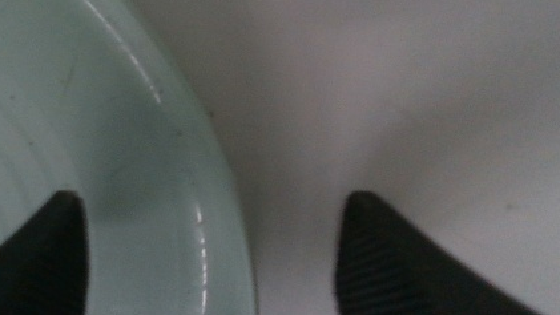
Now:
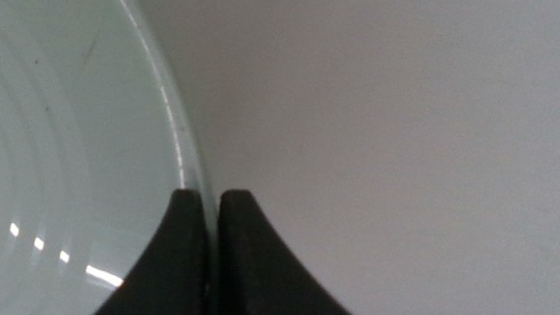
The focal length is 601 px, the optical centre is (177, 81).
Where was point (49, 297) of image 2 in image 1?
out of view
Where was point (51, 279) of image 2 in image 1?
out of view
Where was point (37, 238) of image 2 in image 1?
out of view
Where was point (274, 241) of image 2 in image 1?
on the gripper
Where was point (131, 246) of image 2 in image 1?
out of view
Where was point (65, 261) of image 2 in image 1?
out of view
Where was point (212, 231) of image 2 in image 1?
on the gripper
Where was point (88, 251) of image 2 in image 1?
out of view
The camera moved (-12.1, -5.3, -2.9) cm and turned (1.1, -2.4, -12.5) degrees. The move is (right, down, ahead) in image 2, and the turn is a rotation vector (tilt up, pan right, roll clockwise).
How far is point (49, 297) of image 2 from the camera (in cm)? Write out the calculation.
In image 1: out of view, so can't triangulate
Depth by eye ≈ 15.2 cm
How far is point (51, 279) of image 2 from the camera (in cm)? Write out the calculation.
In image 1: out of view, so can't triangulate
Depth by eye ≈ 15.2 cm
